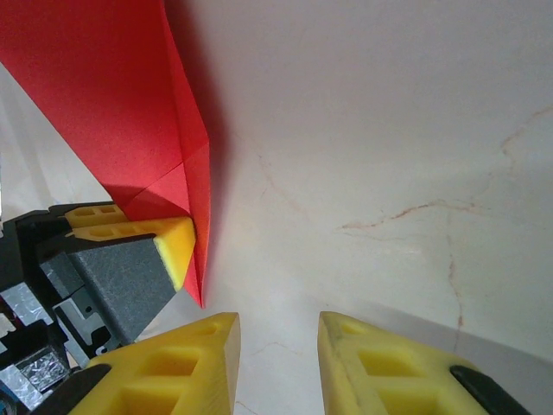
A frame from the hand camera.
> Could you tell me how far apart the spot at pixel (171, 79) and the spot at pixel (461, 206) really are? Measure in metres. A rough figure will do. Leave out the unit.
0.12
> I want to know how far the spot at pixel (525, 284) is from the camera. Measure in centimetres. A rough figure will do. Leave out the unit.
8
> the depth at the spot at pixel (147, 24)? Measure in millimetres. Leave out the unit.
137
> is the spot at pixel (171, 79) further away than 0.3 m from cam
nope
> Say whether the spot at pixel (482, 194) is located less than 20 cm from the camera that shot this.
yep
